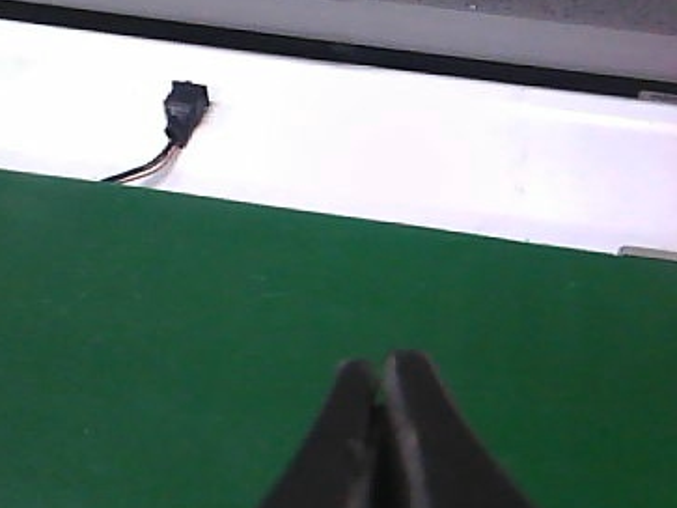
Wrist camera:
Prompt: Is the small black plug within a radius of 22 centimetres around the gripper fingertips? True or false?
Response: False

